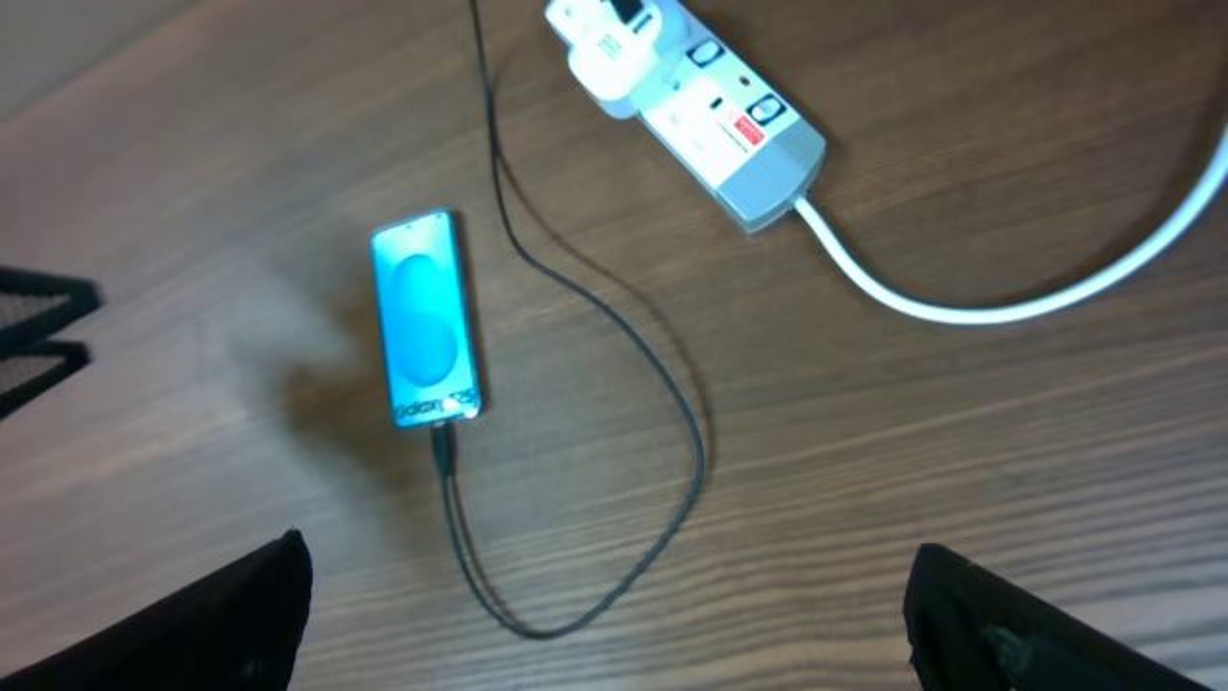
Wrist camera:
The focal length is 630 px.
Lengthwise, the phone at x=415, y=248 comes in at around 5.7 inches.
